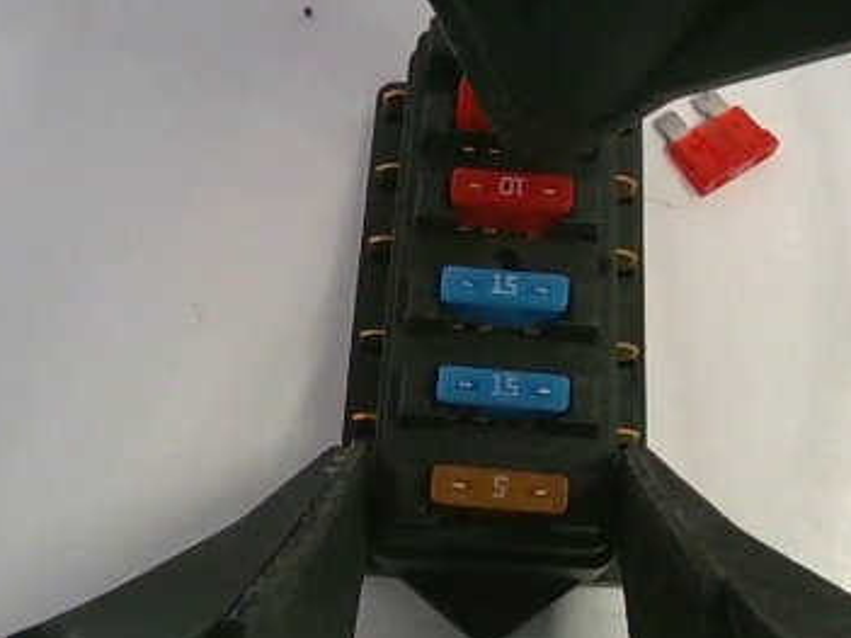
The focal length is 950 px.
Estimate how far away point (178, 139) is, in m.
0.19
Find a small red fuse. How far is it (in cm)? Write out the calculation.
Pixel: (726, 146)
Edge pixels: (674, 161), (749, 116)
Apparent size = √((749 - 674)² + (161 - 116)²) = 87 px
Physical size ≈ 1.7 cm
Distance = focal length · physical size / apparent size = 950 · 1.7 / 87 = 18.6 cm
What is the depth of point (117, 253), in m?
0.18
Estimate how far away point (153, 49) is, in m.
0.20
